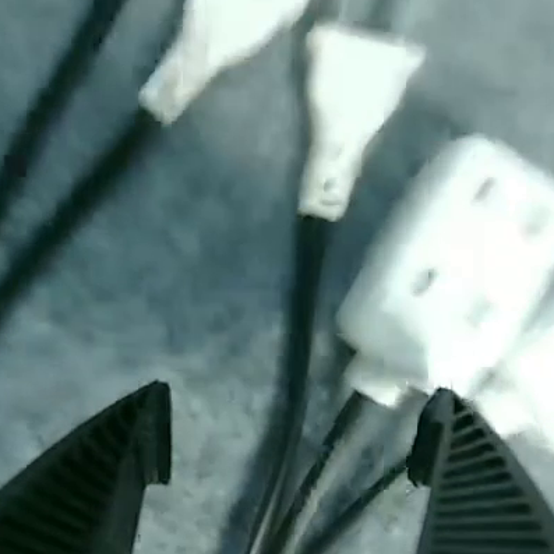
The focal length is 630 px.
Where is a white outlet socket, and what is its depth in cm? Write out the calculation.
Position in the image: (486, 229)
Edge pixels: (391, 373), (529, 163)
Size in pixels = sqrt((529 - 391)**2 + (373 - 163)**2) = 251 px
True size ~ 4.9 cm
Depth = focal length * true size / size in pixels = 630 * 4.9 / 251 = 12.3 cm
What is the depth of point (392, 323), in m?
0.124
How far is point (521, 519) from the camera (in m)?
0.087
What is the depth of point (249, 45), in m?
0.137
